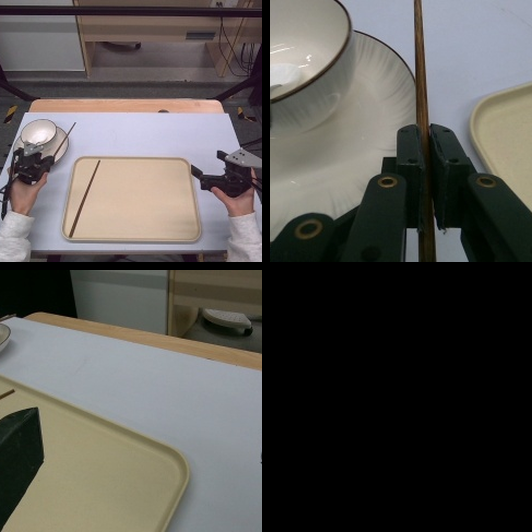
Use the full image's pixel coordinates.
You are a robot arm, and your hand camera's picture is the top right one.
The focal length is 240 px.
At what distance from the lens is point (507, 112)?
19.3 centimetres

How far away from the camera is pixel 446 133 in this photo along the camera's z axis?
0.297ft

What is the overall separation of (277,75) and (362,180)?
0.349ft

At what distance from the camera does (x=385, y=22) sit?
0.26 meters

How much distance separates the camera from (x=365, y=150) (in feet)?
0.57

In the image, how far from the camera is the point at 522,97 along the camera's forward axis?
0.20 metres

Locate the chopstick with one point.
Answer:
[421,82]

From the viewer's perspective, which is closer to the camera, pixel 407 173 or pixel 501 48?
pixel 407 173

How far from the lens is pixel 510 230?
1.99 inches

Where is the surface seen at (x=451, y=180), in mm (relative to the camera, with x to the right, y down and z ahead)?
(15, 15, 72)

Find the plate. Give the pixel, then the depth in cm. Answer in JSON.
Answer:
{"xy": [348, 164], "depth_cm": 17.0}

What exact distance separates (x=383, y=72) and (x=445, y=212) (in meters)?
0.15

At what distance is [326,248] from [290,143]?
148 millimetres

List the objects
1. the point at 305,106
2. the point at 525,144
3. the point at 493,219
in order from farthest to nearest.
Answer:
the point at 525,144 > the point at 305,106 > the point at 493,219

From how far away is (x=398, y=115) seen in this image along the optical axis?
0.595 feet

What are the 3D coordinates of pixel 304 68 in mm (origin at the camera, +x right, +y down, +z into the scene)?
(-78, -51, 191)

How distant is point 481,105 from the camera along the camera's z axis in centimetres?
18.5

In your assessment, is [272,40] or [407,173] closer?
[407,173]

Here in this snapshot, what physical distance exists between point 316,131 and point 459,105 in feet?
0.39
